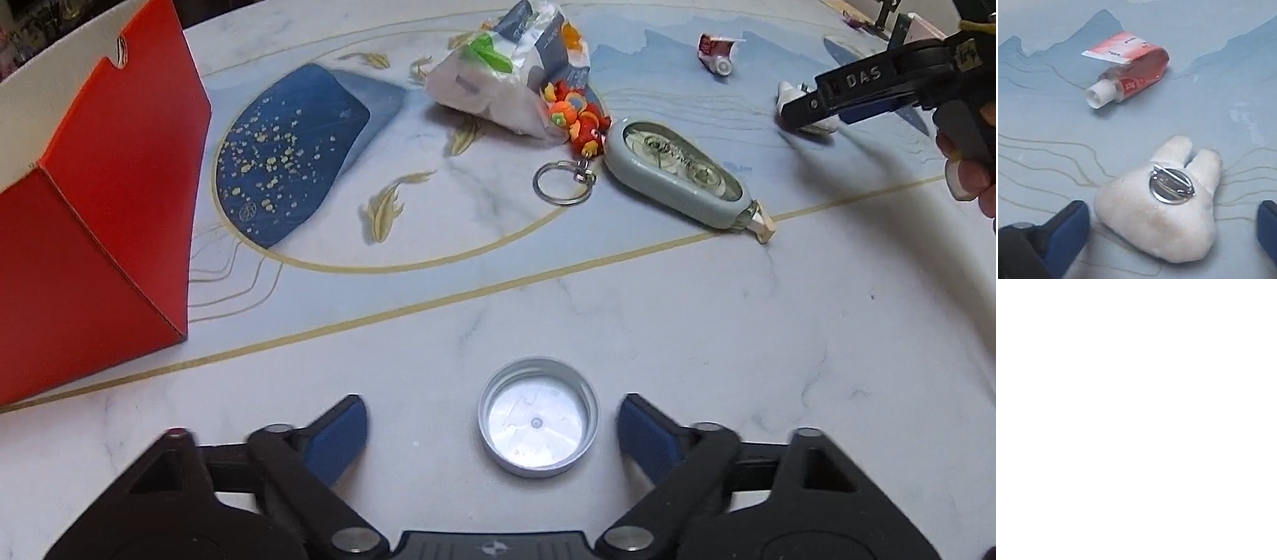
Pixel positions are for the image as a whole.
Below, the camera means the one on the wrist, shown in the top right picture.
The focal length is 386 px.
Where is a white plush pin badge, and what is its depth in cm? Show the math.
Pixel: (1163, 205)
Endpoints: (1122, 173), (1215, 219)
Span in pixels = sqrt((1215 - 1122)^2 + (219 - 173)^2) = 104 px
Real span ≈ 4.4 cm
Distance from the camera = focal length * real span / span in pixels = 386 * 4.4 / 104 = 16.3 cm
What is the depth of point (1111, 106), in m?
0.215
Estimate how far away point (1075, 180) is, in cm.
18.8
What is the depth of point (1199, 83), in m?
0.225
